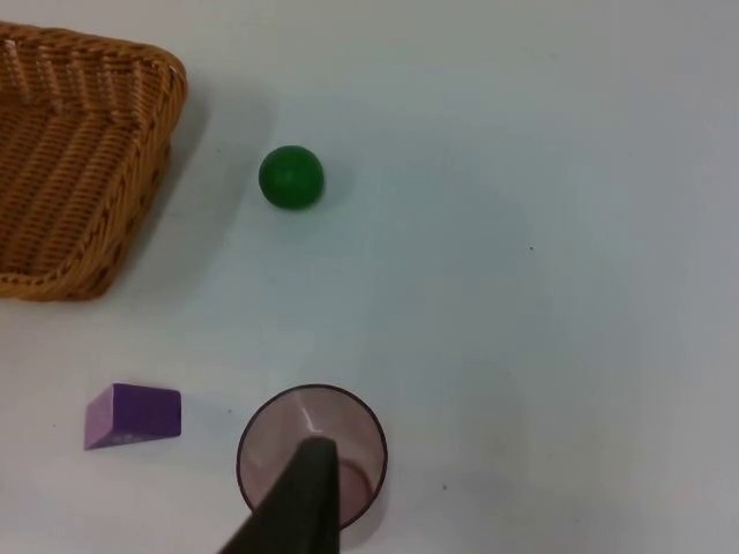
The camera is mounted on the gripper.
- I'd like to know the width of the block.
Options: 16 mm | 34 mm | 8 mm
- 34 mm
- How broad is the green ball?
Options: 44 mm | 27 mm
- 44 mm
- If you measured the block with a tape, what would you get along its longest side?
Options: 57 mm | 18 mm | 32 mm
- 57 mm
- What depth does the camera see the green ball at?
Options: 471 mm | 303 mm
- 471 mm
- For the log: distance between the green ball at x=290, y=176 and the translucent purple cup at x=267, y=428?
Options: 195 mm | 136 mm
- 195 mm
